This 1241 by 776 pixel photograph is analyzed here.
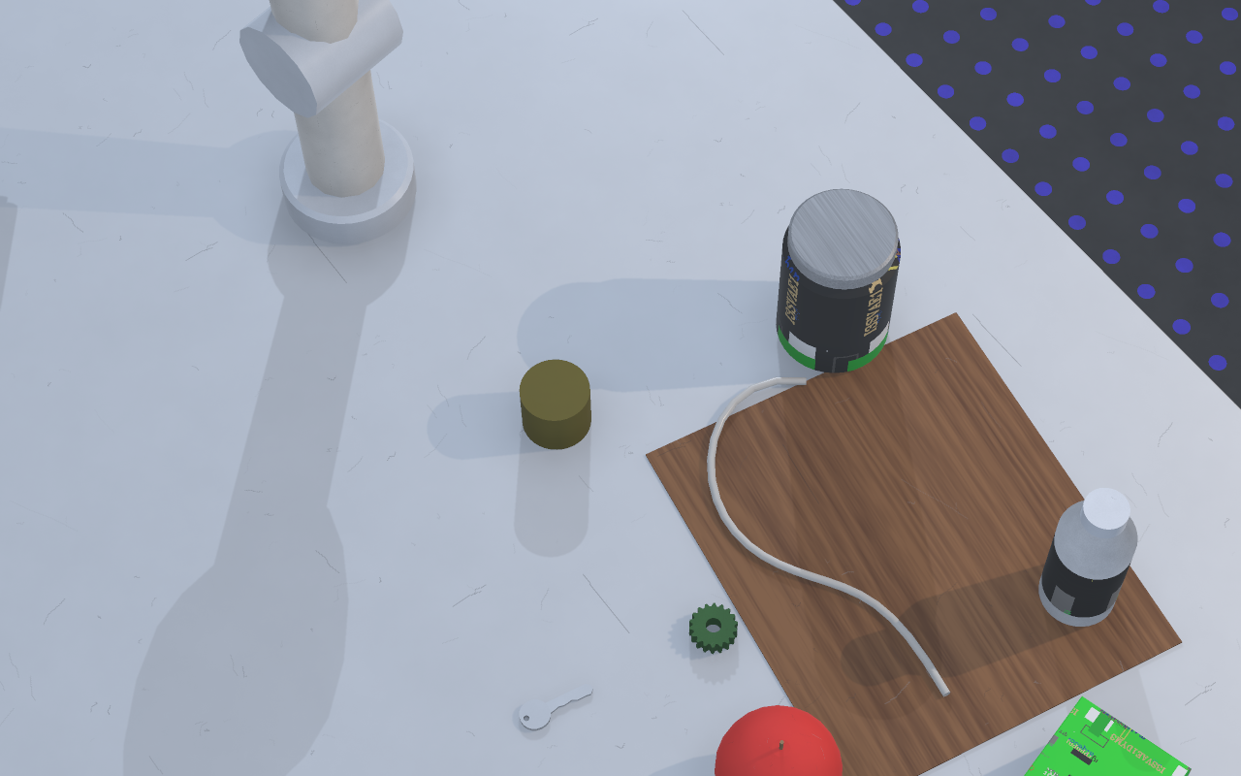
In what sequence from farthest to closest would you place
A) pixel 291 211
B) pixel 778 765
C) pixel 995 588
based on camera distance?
pixel 291 211, pixel 995 588, pixel 778 765

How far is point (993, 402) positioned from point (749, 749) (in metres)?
0.351

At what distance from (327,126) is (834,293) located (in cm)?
37.7

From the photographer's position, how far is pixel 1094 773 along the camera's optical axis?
1526 mm

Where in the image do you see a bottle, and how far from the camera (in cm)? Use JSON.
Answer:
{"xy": [1089, 559], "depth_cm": 156.9}

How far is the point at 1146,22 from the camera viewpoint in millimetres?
2937

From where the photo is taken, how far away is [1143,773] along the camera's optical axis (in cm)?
152.6

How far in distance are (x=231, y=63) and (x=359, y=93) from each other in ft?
0.778

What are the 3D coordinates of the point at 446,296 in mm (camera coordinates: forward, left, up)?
(1786, 128, 67)

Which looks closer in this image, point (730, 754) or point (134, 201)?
point (730, 754)

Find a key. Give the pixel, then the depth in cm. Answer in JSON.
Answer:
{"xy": [545, 710], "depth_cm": 161.9}

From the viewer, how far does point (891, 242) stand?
5.424 ft

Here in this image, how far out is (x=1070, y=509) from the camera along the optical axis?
5.209 ft

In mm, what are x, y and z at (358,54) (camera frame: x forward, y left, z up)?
(1651, 178, 226)

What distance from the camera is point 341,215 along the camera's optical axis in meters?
1.781

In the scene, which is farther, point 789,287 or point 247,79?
point 247,79

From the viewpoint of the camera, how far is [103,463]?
1.720 m

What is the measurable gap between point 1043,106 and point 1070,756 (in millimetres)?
1474

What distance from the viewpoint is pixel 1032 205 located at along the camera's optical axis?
1.821 metres
